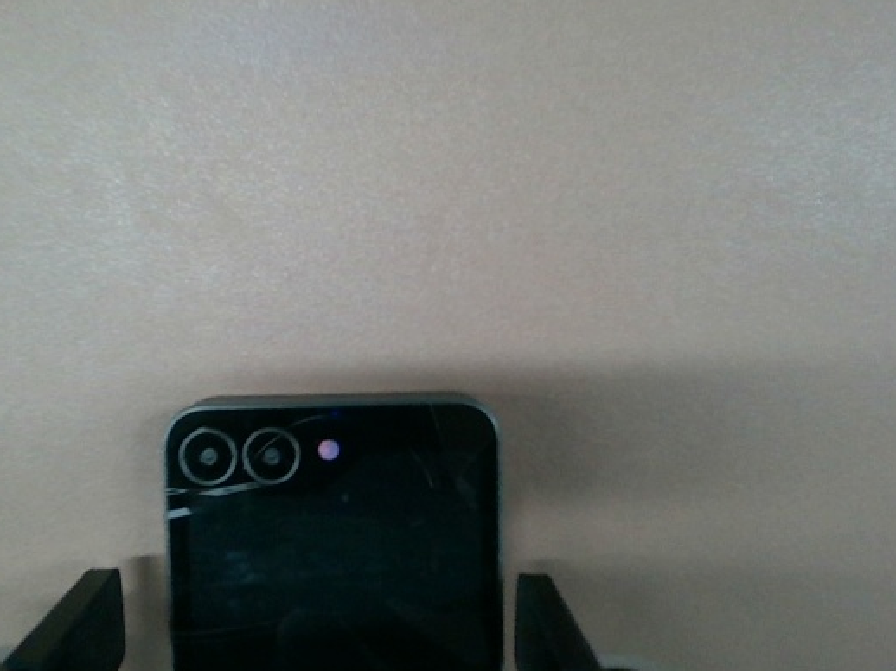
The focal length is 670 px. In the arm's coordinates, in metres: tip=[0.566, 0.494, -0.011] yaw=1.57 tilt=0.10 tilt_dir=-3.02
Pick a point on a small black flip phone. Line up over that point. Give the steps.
Small black flip phone: pixel (332, 571)
Going straight down, the gripper lands at: (325, 590)
Error right in the picture ≈ 0.004 m
Error up in the picture ≈ 0.014 m
Picture right, in the arm's axes = (cos(yaw), sin(yaw)) = (cos(1.57), sin(1.57)) = (0.001, 1.000)
Picture up, in the arm's axes = (-sin(yaw), cos(yaw)) = (-1.000, 0.001)
Move = error right * picture right + error up * picture up = 0.004 * (0.001, 1.000) + 0.014 * (-1.000, 0.001) = (-0.014, 0.004) m
Target = tip + move = (0.566, 0.494) + (-0.014, 0.004) = (0.552, 0.498) m
Distance to move = sqrt((-0.014)^2 + 0.004^2) = 0.015 m
Lined up before moving (within 0.02 m)? 0.015 < 0.02, so yes
